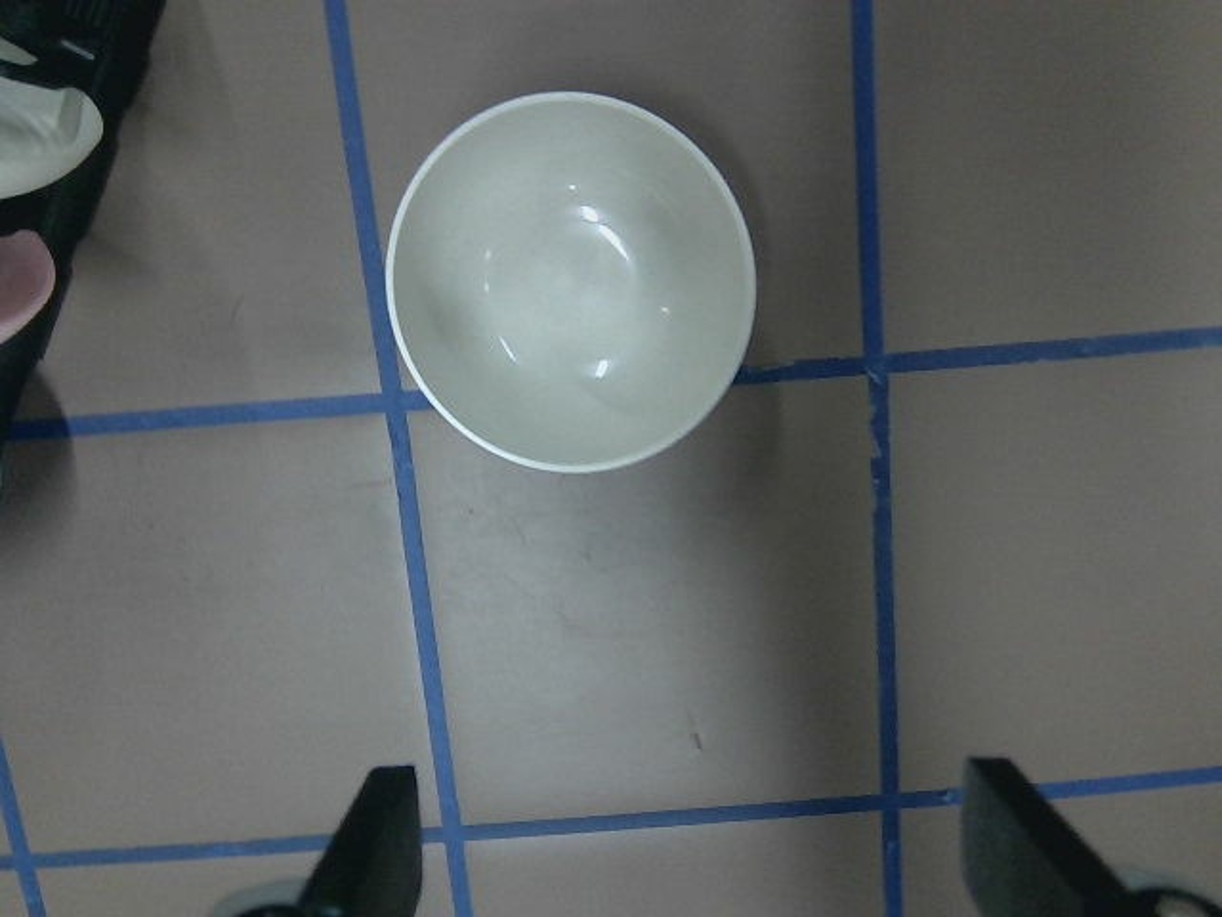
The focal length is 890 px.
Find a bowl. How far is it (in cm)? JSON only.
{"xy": [569, 266], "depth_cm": 42.9}
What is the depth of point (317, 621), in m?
0.465
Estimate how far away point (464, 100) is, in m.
0.414
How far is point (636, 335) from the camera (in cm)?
43.8
